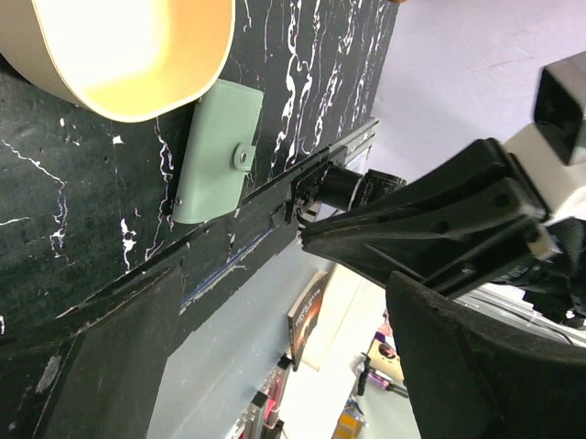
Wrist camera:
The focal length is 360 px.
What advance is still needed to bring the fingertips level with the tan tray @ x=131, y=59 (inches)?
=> 3.9 in
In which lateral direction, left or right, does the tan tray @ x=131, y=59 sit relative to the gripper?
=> left
